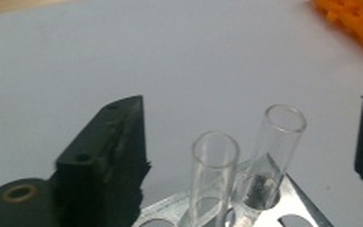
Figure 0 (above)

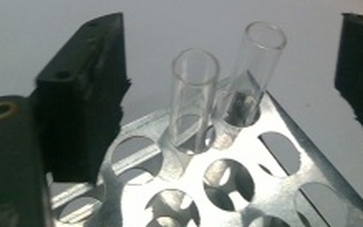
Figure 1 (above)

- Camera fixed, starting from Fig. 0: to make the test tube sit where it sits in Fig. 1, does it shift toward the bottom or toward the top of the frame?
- toward the top
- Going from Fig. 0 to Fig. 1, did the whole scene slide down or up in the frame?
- up
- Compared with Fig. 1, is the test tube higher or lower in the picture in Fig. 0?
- lower
